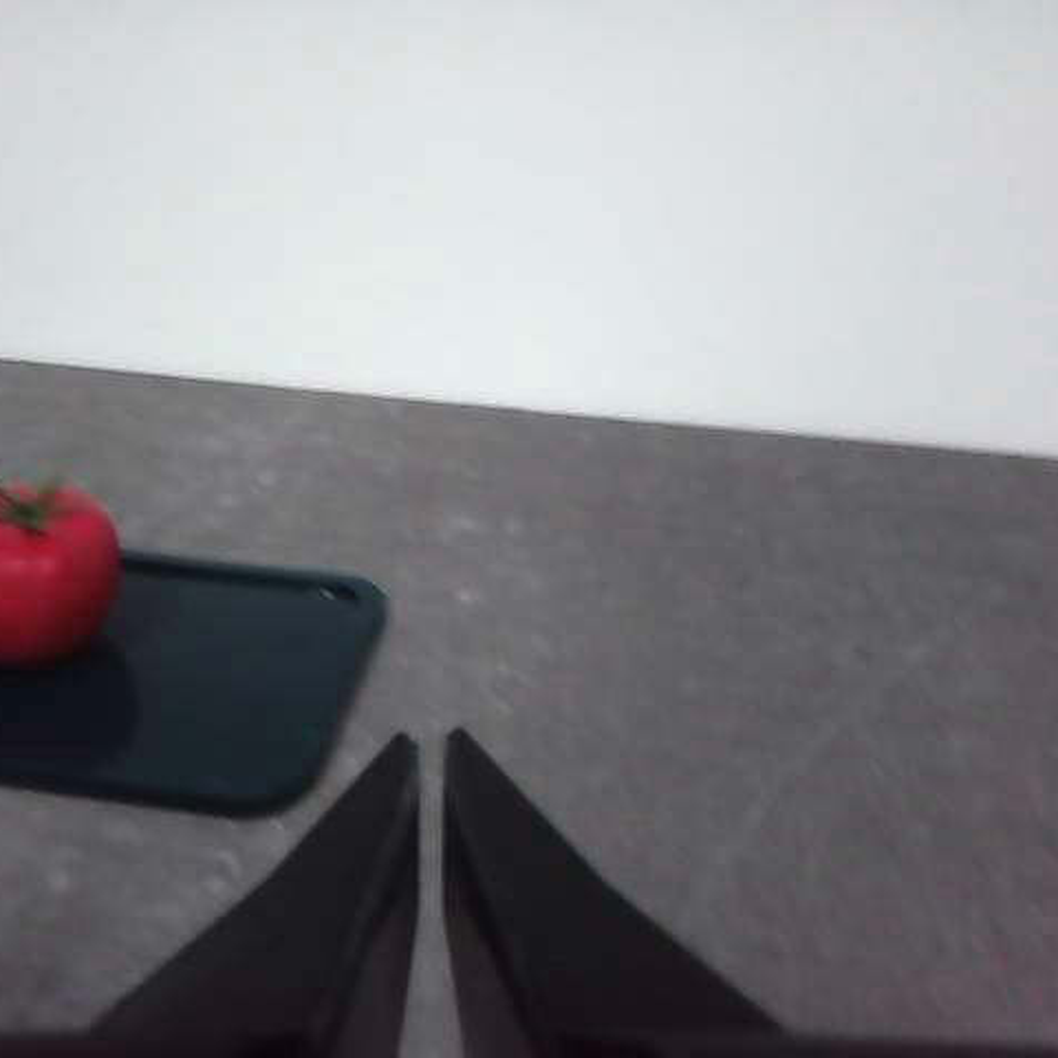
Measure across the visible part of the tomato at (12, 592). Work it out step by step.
True size ≈ 7.6 cm
Edges: (8, 665), (19, 487)
Size in the image = sqrt((19 - 8)^2 + (665 - 487)^2) = 178 px
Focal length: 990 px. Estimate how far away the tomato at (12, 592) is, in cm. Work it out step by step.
Depth = focal length * true size / size in the image = 990 * 7.6 / 178 = 42.3 cm
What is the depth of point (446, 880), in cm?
11.4
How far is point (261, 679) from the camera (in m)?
0.420
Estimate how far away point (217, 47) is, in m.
0.663
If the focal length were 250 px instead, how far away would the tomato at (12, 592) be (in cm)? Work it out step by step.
Depth = focal length * true size / size in the image = 250 * 7.6 / 178 = 10.7 cm
